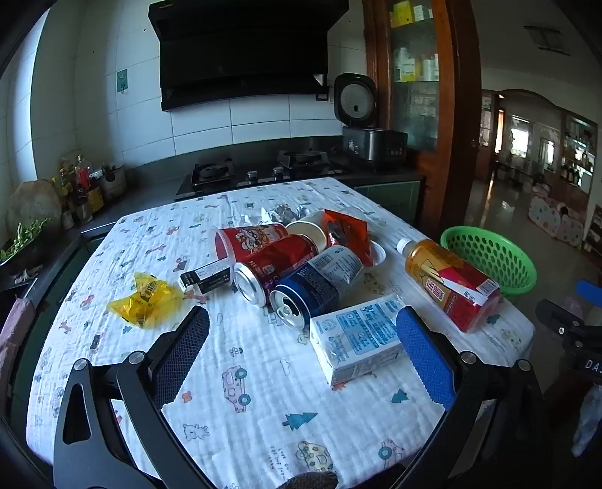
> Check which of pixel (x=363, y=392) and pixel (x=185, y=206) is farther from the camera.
pixel (x=185, y=206)
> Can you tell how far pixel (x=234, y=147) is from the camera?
1148 millimetres
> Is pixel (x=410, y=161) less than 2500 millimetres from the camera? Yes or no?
yes
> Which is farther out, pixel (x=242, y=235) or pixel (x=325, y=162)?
pixel (x=325, y=162)
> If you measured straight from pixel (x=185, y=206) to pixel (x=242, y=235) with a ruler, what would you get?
439 millimetres
